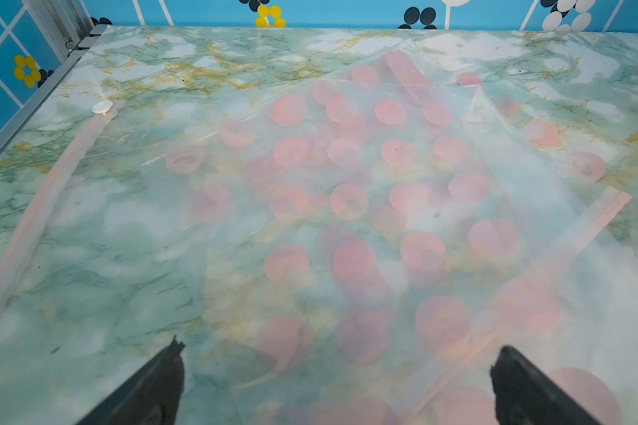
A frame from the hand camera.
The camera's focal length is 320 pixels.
From the TCP, which is closer: the zip-top bag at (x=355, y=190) or the pink zipper strip?
Answer:
The zip-top bag
